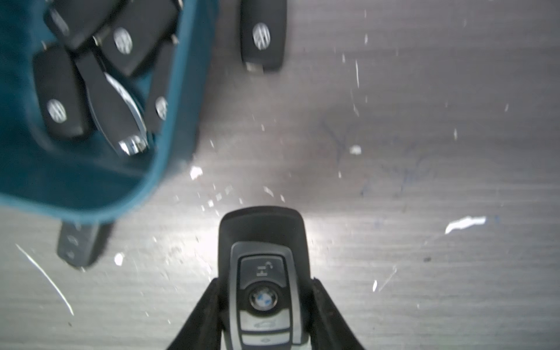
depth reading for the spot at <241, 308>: 7.3 centimeters
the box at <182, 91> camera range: 10.7 centimeters
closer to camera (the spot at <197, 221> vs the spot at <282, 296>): The spot at <282, 296>
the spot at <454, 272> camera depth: 17.0 centimeters
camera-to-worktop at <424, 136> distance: 15.8 centimeters
